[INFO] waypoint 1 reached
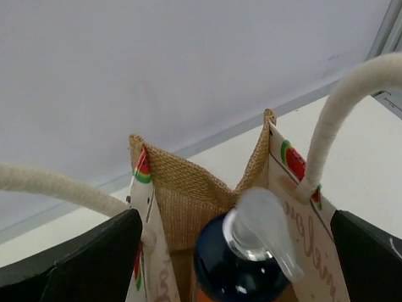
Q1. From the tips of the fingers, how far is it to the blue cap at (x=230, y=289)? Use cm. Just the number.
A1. 3.6

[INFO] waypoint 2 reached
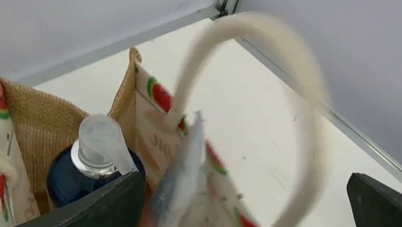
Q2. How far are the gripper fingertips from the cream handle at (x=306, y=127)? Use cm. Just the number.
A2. 34.8

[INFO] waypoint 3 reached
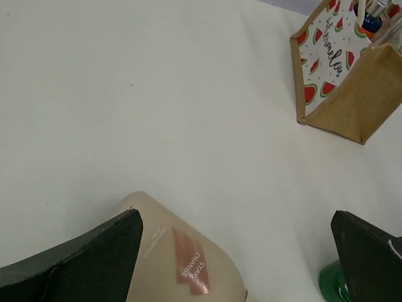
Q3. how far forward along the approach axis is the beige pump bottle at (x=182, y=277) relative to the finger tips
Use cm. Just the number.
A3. 3.2

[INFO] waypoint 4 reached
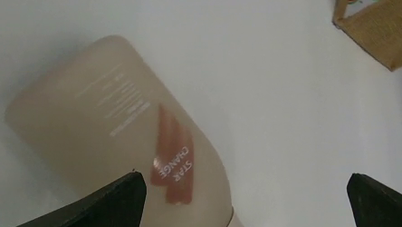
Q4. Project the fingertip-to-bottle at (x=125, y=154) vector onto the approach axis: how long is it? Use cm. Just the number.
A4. 3.7

